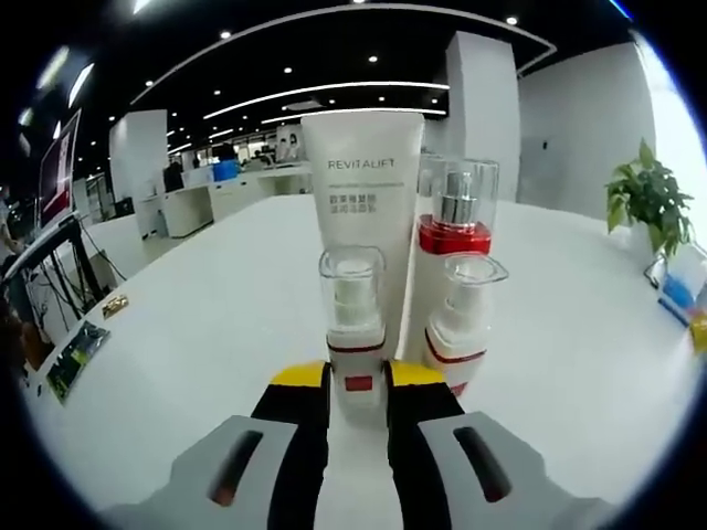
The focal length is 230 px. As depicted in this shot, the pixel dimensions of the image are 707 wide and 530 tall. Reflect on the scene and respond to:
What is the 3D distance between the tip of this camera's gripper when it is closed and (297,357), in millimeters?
97

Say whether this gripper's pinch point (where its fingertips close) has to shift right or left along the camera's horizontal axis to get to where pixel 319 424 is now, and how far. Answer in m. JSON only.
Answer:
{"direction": "left", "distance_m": 0.023}

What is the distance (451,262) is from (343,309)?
0.164 ft

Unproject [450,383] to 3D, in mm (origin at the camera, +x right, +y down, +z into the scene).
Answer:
(47, 62, 98)

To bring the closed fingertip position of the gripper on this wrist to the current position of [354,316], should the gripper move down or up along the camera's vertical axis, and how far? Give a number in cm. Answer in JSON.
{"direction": "up", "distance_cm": 3.2}

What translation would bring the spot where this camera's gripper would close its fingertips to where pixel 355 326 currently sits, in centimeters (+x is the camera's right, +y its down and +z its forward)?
(-1.1, -2.8, -3.3)

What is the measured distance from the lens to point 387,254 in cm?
11.2

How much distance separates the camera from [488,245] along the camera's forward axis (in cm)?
10.0

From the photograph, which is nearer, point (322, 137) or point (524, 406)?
point (322, 137)

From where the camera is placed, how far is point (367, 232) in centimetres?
11.0

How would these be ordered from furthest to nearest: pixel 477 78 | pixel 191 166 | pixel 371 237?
pixel 191 166
pixel 477 78
pixel 371 237

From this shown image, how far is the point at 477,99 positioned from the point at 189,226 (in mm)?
4236

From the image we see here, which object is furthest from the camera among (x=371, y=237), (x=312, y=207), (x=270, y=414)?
(x=312, y=207)

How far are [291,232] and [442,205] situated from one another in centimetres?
44.2

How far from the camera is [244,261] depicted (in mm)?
382

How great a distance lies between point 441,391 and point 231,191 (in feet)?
9.447

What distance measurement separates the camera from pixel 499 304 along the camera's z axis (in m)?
0.244

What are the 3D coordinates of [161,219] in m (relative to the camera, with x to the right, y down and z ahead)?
(-3.267, -0.693, 2.890)

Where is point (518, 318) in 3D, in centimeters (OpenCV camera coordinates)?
(18.9, 6.8, 21.6)

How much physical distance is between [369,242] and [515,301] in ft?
0.805

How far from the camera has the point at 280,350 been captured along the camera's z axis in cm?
20.1

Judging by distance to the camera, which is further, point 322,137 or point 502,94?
point 502,94

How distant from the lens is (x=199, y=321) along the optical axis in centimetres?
23.1

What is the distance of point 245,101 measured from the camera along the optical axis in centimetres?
393.3

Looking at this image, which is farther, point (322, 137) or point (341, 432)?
point (341, 432)

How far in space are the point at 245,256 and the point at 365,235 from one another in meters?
0.353

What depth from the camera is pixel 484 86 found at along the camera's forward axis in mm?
1703
